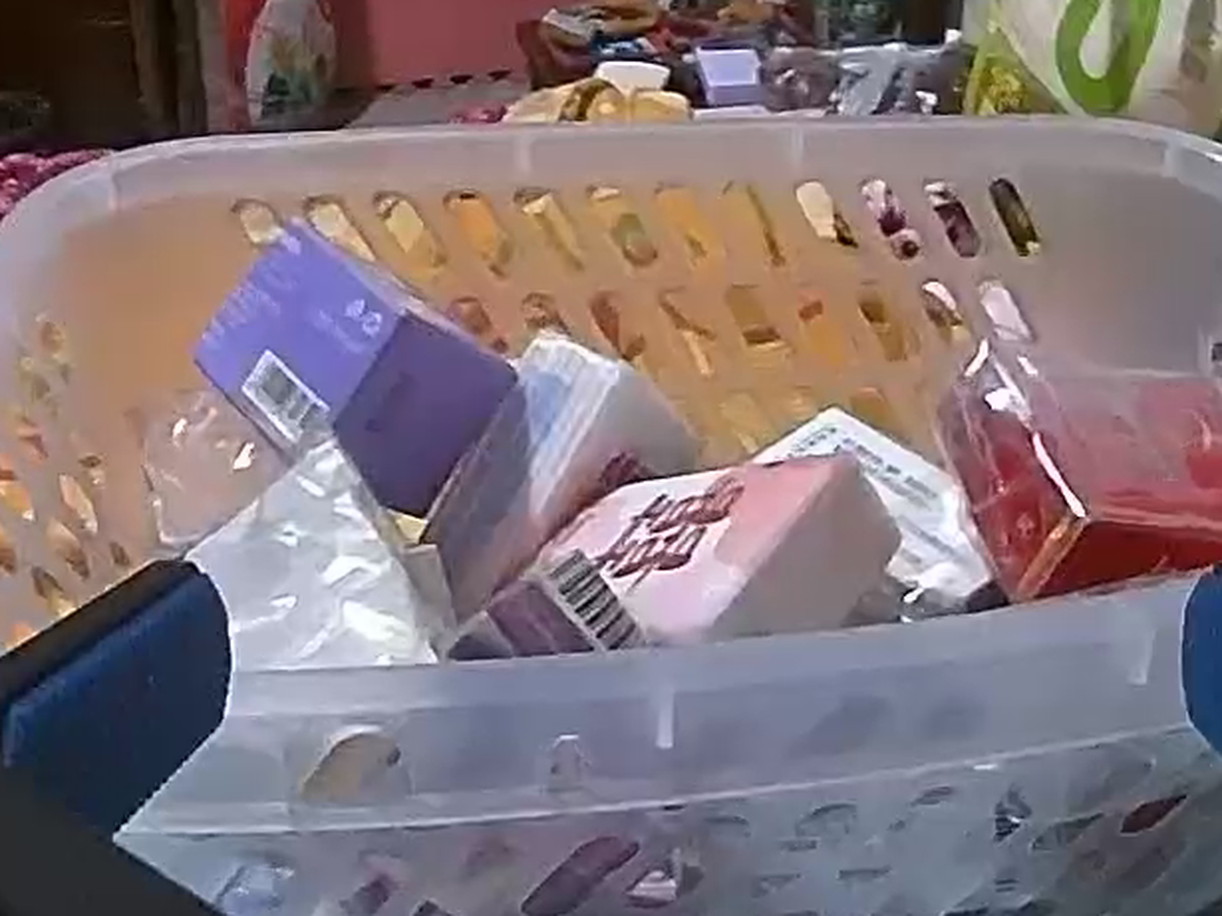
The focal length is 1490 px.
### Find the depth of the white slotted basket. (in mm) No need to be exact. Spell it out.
Three hundred sixty millimetres.

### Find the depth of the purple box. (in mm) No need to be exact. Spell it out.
Two hundred ninety-one millimetres.

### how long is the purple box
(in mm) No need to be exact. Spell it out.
Fifty-nine millimetres.

